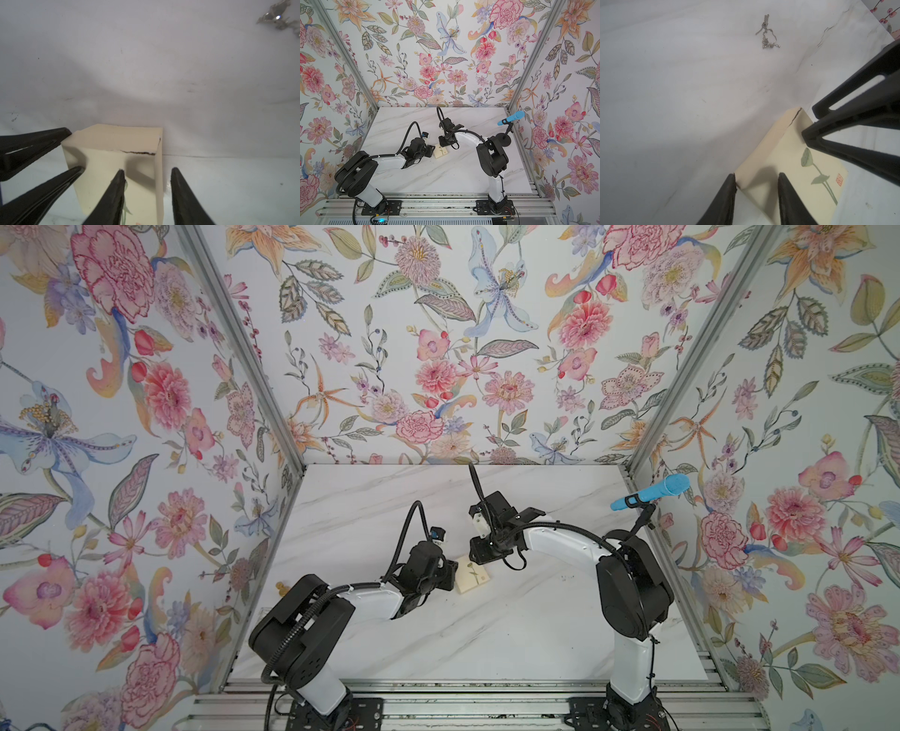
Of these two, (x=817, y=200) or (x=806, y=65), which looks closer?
(x=817, y=200)

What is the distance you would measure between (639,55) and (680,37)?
5.7 cm

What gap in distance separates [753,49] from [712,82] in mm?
95

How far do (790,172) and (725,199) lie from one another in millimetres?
57

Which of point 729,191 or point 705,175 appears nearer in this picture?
point 729,191

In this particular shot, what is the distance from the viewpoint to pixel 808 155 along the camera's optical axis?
0.377 ft

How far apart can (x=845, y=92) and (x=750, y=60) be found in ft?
0.48

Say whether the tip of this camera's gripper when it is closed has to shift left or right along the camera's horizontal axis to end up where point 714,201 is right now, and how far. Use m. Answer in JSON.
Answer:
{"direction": "left", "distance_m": 0.025}

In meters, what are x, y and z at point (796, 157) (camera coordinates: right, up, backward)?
(0.041, -0.037, -0.109)

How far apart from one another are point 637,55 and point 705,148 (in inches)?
5.52

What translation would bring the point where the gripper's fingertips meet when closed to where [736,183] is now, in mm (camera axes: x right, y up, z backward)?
(-16, -2, -3)

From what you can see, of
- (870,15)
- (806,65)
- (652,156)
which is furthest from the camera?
(870,15)

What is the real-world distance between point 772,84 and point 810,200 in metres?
0.14

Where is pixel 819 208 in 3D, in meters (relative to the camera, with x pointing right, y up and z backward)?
(0.060, -0.078, -0.107)

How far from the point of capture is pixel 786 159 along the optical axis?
0.10 metres

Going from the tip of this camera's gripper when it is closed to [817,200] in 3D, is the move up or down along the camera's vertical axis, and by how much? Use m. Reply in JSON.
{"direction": "down", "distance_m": 0.023}

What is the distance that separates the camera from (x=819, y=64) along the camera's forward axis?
0.24 m

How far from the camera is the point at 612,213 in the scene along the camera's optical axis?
11.1 centimetres

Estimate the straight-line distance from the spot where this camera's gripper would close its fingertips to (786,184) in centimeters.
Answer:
2.4

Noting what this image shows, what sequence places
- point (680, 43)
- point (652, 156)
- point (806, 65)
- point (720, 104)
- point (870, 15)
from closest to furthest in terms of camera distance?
point (652, 156), point (720, 104), point (680, 43), point (806, 65), point (870, 15)

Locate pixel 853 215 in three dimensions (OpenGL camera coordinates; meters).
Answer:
(0.129, -0.120, -0.152)

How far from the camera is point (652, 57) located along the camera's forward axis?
16.8 cm

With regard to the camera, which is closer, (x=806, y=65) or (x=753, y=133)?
(x=753, y=133)

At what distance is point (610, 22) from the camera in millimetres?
173

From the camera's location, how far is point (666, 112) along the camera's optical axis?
148mm

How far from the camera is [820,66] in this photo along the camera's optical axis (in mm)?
241

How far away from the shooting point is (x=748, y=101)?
17.6 cm
